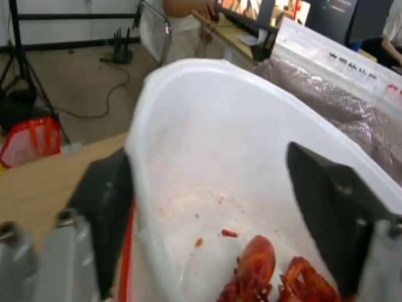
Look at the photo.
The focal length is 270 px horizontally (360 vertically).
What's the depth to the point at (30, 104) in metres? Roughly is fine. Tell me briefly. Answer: 1.8 metres or so.
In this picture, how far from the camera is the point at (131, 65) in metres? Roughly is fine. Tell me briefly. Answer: 2.8 metres or so.
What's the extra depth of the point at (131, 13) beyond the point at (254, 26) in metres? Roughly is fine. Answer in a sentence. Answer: I'd say 1.6 metres.
